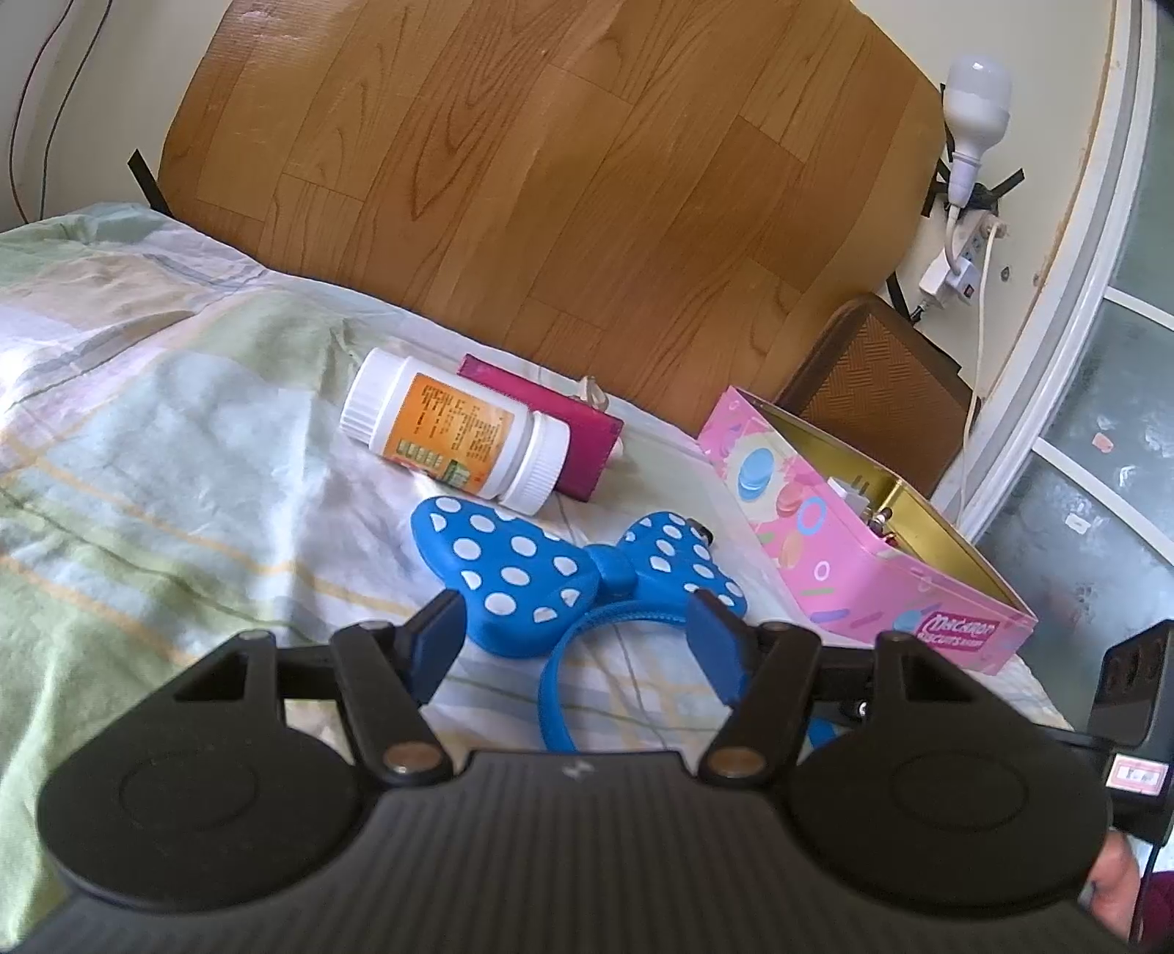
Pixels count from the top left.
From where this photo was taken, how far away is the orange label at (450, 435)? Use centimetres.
24.2 cm

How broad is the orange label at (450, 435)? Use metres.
0.050 m

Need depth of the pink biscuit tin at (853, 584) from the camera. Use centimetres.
31.3 cm

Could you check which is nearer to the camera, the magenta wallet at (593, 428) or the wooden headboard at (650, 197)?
the magenta wallet

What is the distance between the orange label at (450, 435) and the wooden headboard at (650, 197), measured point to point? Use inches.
13.9 in

